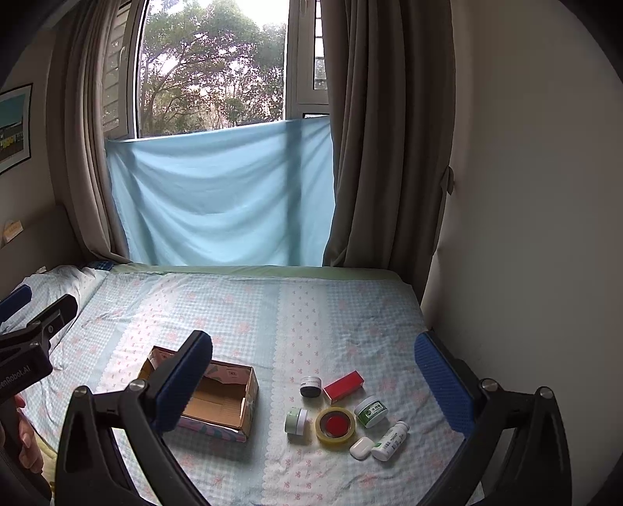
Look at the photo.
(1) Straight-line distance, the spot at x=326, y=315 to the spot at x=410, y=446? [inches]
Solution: 20.2 inches
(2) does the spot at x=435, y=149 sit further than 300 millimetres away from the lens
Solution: yes
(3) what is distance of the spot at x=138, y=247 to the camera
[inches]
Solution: 48.9 inches
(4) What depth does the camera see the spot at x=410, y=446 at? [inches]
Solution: 16.5 inches
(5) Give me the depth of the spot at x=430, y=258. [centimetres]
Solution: 96.6 centimetres
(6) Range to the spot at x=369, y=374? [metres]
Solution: 0.615 metres
